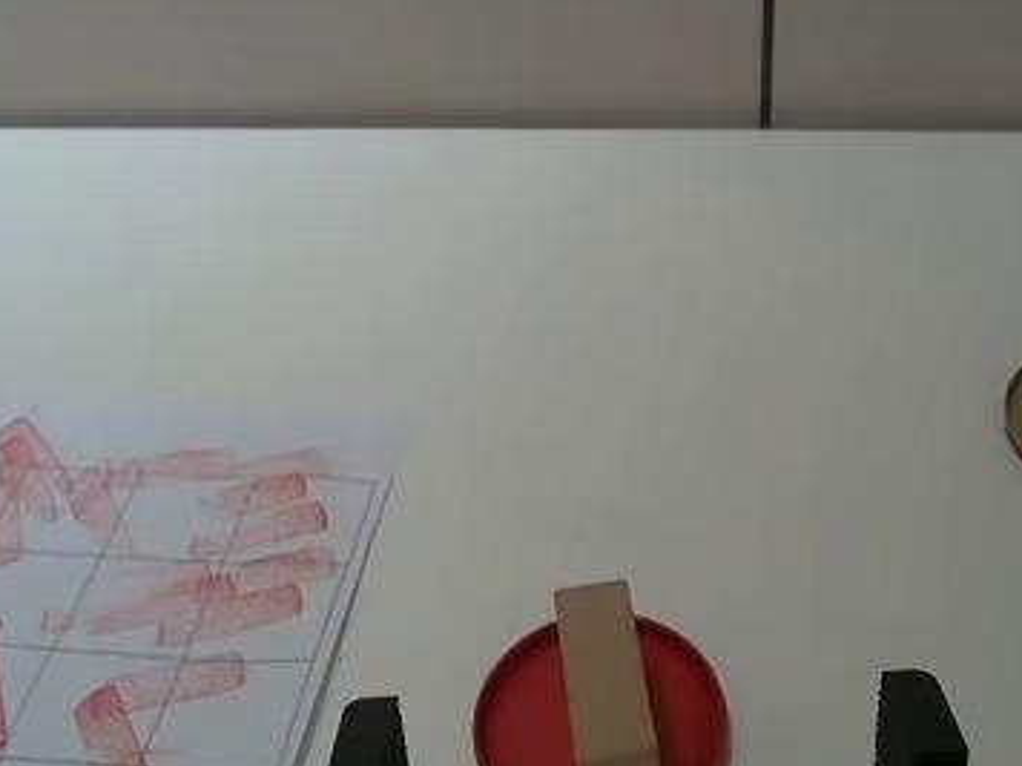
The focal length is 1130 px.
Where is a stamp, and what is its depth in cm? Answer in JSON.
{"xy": [607, 695], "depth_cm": 25.2}
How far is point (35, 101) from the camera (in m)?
0.476
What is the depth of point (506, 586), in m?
0.320
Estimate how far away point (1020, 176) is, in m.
0.406
